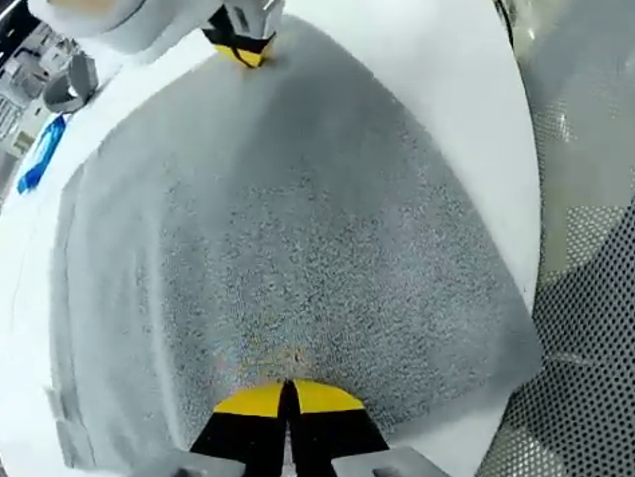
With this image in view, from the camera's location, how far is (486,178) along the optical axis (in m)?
0.129

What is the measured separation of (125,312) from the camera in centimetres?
15.5

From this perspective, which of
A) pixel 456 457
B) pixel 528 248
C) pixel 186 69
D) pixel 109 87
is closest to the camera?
pixel 456 457

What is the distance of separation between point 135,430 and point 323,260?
6.38 inches

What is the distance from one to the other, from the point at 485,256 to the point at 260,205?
12.0 cm

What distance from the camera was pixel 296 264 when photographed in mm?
135

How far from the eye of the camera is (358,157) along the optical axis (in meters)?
0.147

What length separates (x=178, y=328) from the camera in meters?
0.136

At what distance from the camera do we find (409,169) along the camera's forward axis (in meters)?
0.138

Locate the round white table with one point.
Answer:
[417, 8]

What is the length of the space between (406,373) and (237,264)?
0.322 ft

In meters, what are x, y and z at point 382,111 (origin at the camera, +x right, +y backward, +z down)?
(0.040, -0.156, -0.077)

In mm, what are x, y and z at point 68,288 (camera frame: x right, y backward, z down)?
(-236, -190, 45)

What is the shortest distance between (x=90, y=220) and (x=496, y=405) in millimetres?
335

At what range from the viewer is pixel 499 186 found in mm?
126

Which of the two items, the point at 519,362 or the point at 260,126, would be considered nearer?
the point at 519,362

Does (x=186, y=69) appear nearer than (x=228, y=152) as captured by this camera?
No

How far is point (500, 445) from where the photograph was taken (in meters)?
0.082
